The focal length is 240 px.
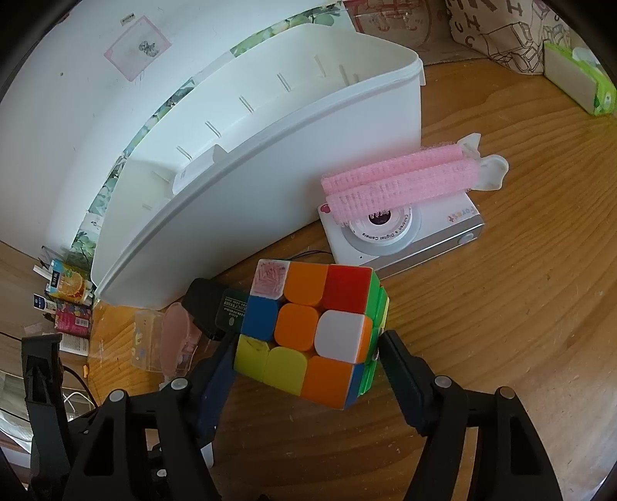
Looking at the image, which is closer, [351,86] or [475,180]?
[351,86]

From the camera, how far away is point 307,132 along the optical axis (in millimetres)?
96

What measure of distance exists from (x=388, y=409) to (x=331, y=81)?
13.46 inches

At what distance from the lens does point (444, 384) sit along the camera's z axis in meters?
0.069

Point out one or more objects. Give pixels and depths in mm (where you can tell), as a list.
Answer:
- big white bin (269,153): 102 mm
- tissue pack (578,77)
- colourful puzzle cube (312,331): 90 mm

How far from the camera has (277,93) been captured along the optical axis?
0.838 ft

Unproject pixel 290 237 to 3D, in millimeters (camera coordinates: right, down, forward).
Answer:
(-16, -27, 177)

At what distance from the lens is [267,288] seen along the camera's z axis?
0.341 feet

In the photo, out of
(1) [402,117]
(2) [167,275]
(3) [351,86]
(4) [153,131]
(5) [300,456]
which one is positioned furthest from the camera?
(4) [153,131]

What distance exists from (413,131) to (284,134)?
7.4 cm

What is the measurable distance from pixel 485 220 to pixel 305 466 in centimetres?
19.7

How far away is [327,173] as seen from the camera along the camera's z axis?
12.6 cm

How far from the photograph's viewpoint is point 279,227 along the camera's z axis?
161mm

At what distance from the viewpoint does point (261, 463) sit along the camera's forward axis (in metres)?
0.129

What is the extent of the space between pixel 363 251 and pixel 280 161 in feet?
0.210

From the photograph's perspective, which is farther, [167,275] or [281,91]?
[281,91]

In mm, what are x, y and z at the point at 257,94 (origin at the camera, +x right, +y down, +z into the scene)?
(-75, -241, 249)

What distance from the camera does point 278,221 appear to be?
15.3 centimetres
